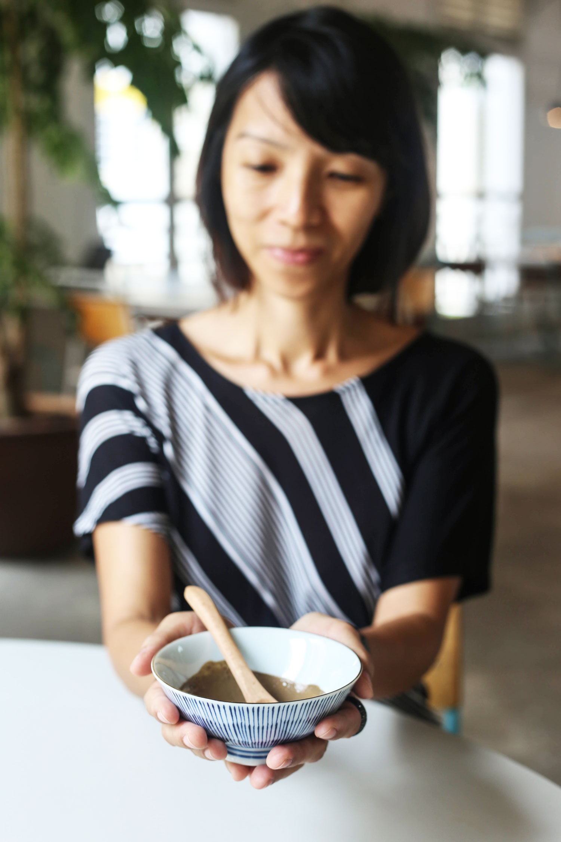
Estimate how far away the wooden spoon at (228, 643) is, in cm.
56.8
